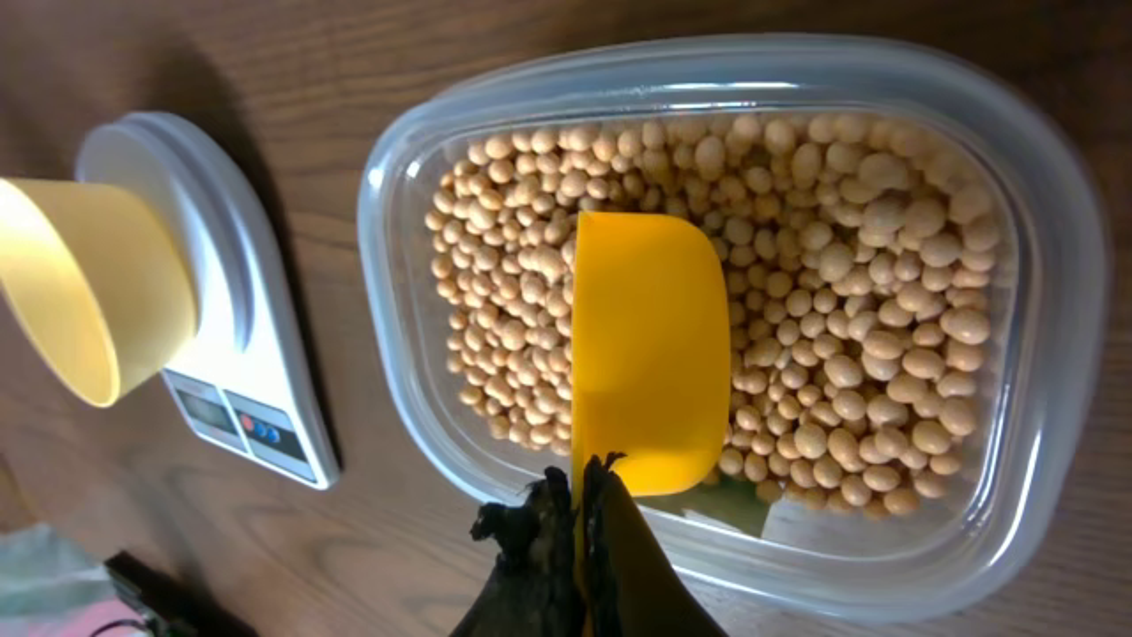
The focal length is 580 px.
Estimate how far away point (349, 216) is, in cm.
27.3
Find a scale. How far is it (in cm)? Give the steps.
Pixel: (237, 372)
Endpoints: (135, 113), (293, 479)
Apparent size = sqrt((293 - 135)^2 + (479 - 113)^2) = 399 px
Physical size: about 22.3 cm
Distance = focal length * physical size / apparent size = 580 * 22.3 / 399 = 32.4 cm
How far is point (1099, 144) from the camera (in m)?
0.13
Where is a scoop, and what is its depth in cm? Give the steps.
Pixel: (650, 292)
Endpoints: (650, 214), (650, 494)
Apparent size = 494 - 214 = 280 px
Physical size: about 5.9 cm
Distance = focal length * physical size / apparent size = 580 * 5.9 / 280 = 12.2 cm
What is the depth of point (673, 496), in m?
0.15
